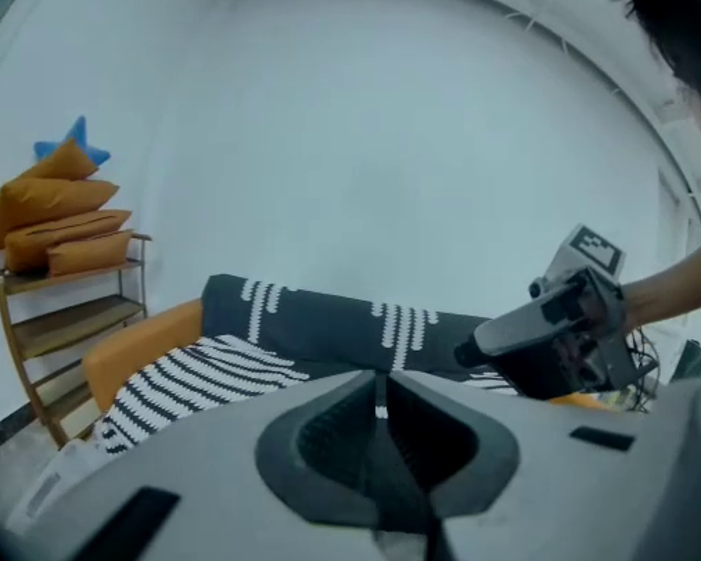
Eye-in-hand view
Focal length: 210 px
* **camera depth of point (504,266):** 0.958 m.
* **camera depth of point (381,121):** 0.841 m.
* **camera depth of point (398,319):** 0.941 m.
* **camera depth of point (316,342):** 0.923 m.
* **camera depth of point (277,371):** 0.791 m.
